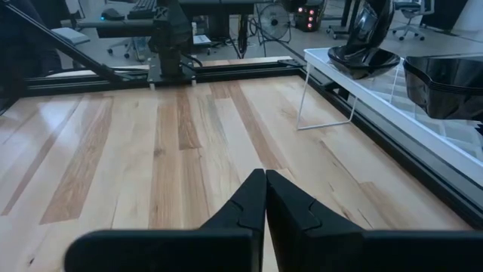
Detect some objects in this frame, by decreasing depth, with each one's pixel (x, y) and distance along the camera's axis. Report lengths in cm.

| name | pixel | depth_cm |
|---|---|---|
| black fan | [273, 23] | 393.9 |
| black plastic container | [373, 22] | 31.8 |
| black plastic bowl | [368, 63] | 30.8 |
| black plastic bowl | [438, 102] | 23.0 |
| black plastic container | [444, 88] | 22.1 |
| white wire rack | [459, 143] | 20.5 |

